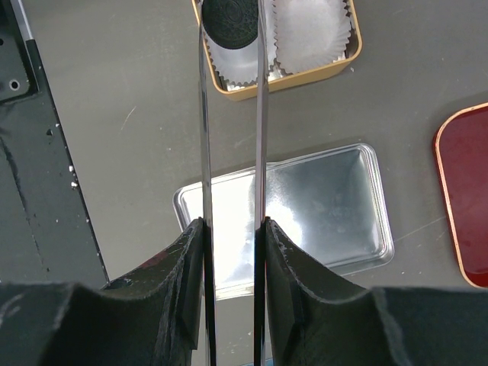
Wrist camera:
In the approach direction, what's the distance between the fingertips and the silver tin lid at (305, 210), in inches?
3 inches along the approach axis.
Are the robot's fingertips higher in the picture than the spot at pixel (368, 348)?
Yes.
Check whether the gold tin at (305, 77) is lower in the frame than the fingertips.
No.
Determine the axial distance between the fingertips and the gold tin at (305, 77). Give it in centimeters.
Something like 14 centimeters.
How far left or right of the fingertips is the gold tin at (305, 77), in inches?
Close to 2 inches to the right.
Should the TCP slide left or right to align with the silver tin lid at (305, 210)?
Right for the silver tin lid at (305, 210).
